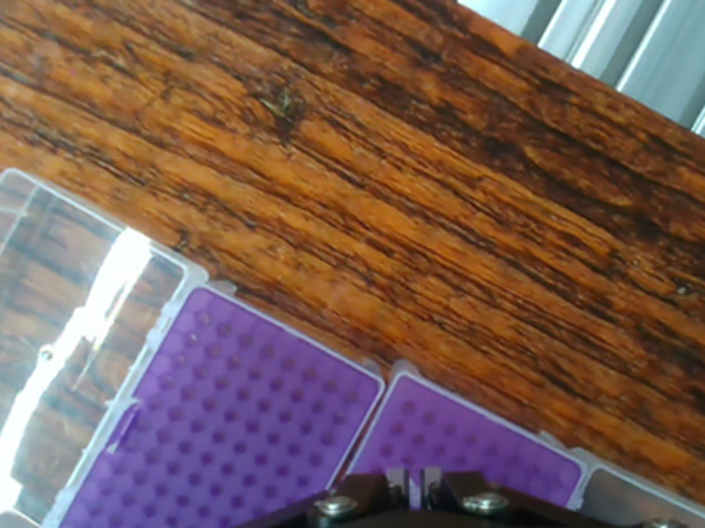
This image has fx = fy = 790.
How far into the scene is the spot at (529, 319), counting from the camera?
338 mm.
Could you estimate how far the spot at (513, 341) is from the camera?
338 mm.
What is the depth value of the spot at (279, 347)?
298 mm.
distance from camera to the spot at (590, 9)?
337 mm.
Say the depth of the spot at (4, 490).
345 mm.
